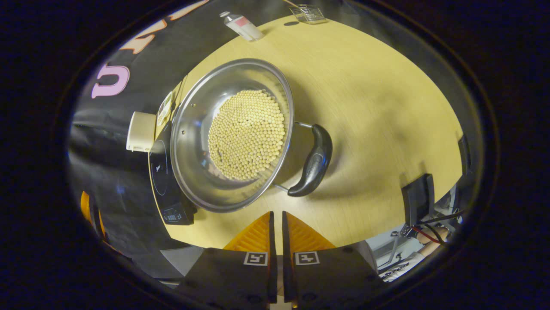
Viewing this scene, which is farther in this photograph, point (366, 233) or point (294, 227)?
point (366, 233)

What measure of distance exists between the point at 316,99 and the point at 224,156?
0.708 feet

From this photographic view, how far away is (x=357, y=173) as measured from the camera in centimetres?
17.6

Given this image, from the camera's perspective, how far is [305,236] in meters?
0.09

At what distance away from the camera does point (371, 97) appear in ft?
0.55

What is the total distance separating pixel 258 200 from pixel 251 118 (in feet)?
0.58

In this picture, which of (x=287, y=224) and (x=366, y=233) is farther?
(x=366, y=233)

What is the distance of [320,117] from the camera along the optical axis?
20.4cm

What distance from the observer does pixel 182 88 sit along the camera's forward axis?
1.457 feet

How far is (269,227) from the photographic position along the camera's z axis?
0.11 meters

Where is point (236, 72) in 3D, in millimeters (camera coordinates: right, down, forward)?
(-77, -189, 213)

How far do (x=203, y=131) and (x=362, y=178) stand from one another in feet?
1.12

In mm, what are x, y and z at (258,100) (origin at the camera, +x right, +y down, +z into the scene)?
(-35, -129, 250)

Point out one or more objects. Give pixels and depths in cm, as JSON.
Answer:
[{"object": "yellow wooden tabletop", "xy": [378, 107], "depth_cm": 16.2}, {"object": "shiny round metal pot", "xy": [232, 133], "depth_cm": 27.1}]

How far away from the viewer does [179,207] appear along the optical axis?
10.84 inches

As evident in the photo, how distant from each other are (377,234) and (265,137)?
27.7 centimetres

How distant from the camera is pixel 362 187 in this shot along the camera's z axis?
0.17 m
